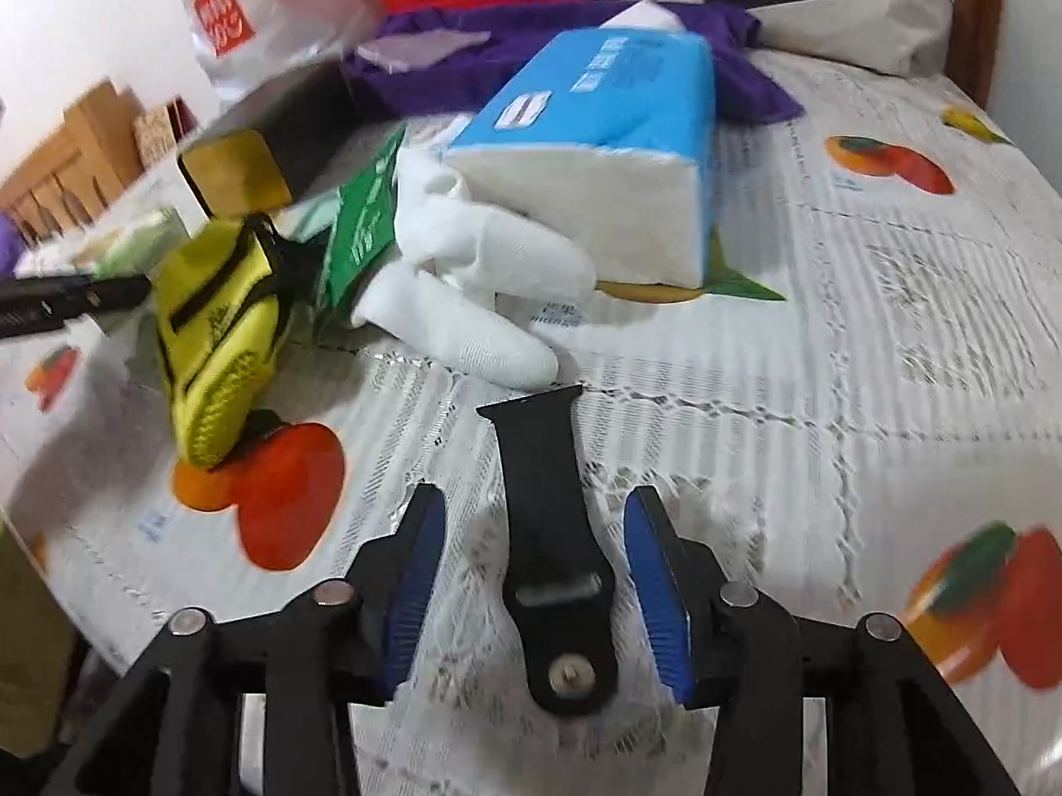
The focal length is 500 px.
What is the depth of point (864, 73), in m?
0.31
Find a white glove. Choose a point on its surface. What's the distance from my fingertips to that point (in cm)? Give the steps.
Where the fingertips would meet: pixel (538, 508), depth ≈ 12.9 cm
White glove: pixel (462, 251), depth ≈ 14.1 cm
Ahead = object depth - fingertip depth = 14.1 - 12.9 = 1.2 cm
Right of the fingertips ≈ -2.2 cm
Down from the fingertips ≈ -7.1 cm
Straight-line distance = √(ahead² + right² + down²) = √(1.2² + (-2.2)² + (-7.1)²) = 7.5 cm
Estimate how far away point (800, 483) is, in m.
0.12
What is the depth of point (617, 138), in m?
0.14
